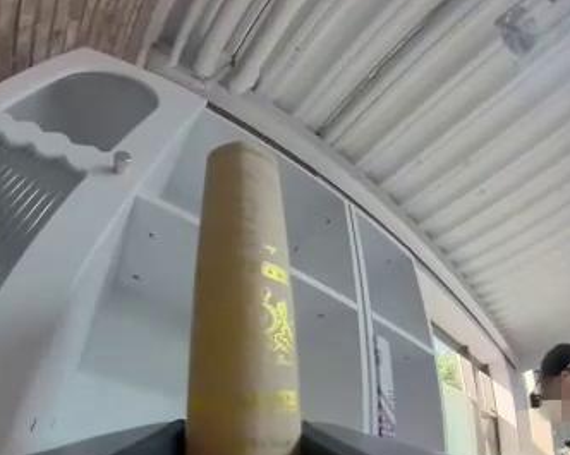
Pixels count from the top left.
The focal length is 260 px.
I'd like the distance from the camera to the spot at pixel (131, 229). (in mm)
Somewhere near 326 millimeters.
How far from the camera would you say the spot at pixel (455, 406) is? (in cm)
Depth: 192.7 centimeters.
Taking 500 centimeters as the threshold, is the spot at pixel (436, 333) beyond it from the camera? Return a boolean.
false
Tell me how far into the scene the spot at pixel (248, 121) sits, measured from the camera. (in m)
It's about 1.359 meters away.
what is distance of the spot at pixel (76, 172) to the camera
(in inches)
Around 9.6 inches.
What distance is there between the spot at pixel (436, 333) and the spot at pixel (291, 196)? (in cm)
approx 259.2 centimeters
